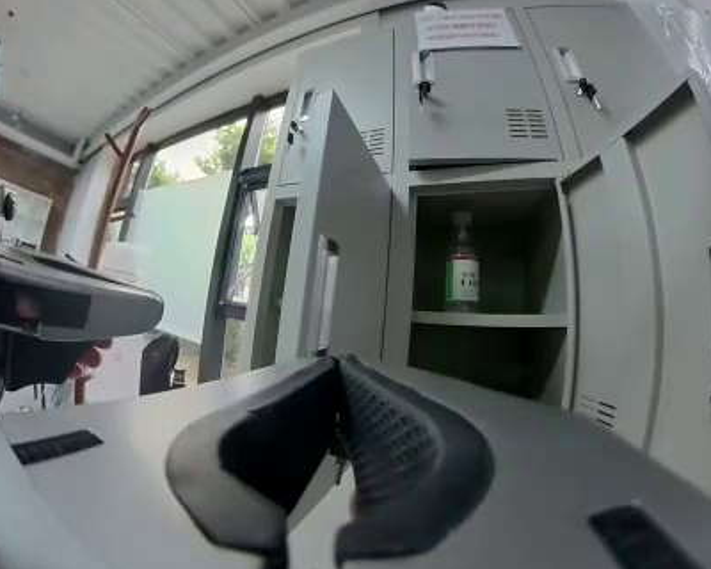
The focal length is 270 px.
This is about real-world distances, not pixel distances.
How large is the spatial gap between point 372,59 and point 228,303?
156.0 centimetres

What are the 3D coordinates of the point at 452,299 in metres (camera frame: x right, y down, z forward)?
(0.183, 0.032, 0.511)

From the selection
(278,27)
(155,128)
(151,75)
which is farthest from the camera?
(155,128)

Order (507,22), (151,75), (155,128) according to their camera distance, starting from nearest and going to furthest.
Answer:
(507,22) < (151,75) < (155,128)

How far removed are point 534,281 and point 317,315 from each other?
1.878 feet

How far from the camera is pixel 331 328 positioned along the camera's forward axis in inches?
10.70

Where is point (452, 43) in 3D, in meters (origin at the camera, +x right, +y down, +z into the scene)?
(0.216, -0.485, 0.408)

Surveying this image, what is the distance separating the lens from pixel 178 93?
1757mm

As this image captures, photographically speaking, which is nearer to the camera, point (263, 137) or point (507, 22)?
point (507, 22)

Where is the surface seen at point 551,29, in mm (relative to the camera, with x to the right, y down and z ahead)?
(447, -514, 349)

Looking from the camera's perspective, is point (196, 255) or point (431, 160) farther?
point (196, 255)

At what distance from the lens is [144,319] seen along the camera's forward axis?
15.1cm

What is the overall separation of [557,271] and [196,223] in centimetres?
226.3

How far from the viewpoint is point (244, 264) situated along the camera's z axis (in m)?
1.727

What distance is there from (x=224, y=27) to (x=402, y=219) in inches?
87.89

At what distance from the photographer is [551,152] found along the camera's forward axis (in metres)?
0.356

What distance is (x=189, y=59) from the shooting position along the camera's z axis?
157.6cm

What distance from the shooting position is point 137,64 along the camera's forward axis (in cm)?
152.0

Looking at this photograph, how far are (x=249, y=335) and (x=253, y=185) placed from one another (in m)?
1.420

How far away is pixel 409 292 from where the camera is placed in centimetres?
43.6

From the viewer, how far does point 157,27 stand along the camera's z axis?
1183mm

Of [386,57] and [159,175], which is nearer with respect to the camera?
[386,57]

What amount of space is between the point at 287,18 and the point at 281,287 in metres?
1.854
